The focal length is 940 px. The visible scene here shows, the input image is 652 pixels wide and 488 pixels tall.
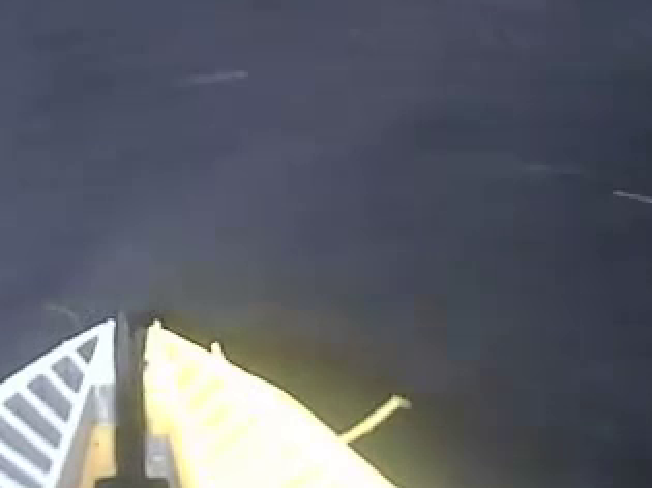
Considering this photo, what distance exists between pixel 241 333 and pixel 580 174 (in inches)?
1.74

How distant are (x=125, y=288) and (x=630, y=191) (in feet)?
0.20

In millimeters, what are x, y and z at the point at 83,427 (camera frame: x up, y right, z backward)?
(-20, -26, -101)

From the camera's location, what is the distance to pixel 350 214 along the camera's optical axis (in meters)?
0.11

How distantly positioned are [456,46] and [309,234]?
2.8cm

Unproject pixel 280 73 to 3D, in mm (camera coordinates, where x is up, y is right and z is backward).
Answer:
(20, -5, -111)

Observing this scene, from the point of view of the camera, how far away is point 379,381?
0.12m

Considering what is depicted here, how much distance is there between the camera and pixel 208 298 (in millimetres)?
114

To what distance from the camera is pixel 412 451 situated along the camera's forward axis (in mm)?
117

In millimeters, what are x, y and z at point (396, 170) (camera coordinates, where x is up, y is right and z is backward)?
(9, 8, -112)

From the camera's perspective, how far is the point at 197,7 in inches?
4.29

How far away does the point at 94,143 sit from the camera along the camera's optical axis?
4.39 inches

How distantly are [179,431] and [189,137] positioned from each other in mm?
35

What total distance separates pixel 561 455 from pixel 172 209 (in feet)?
0.18

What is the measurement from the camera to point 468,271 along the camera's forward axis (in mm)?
114

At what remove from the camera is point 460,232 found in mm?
113

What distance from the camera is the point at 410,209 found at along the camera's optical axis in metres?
0.11
